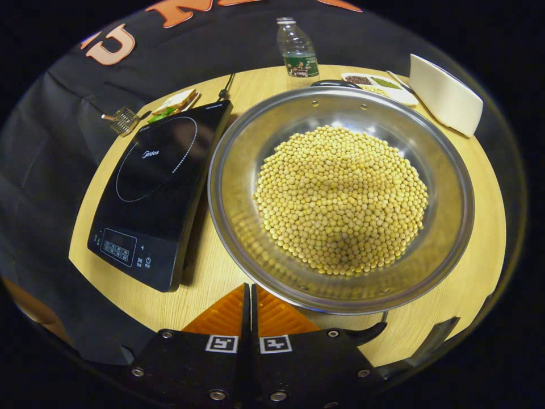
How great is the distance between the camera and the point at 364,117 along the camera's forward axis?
19.1cm

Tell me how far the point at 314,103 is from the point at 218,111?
0.461 ft

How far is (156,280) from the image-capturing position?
152 millimetres

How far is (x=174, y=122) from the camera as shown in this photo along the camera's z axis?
0.873 feet

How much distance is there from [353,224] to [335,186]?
0.159 feet

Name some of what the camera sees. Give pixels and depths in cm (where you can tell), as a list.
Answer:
- bottle (296,49)
- pot (340,196): 18.2 cm
- counter (476,187)
- induction cooktop (152,187)

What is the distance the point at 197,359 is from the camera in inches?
1.55

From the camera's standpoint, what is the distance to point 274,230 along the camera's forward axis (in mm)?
182

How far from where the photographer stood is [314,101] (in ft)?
0.63

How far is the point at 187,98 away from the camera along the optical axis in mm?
351

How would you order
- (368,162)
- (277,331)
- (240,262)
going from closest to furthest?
(277,331), (240,262), (368,162)

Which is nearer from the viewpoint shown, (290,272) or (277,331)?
(277,331)

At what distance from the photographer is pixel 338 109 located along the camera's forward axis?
19.6 cm

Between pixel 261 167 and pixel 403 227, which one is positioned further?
pixel 261 167

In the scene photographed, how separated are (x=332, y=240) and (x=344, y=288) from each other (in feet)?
0.17

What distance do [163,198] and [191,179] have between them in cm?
4.4

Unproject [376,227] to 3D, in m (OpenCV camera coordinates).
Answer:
(0.102, 0.022, 0.161)

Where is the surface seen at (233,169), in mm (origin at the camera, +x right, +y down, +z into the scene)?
(-39, -41, 186)
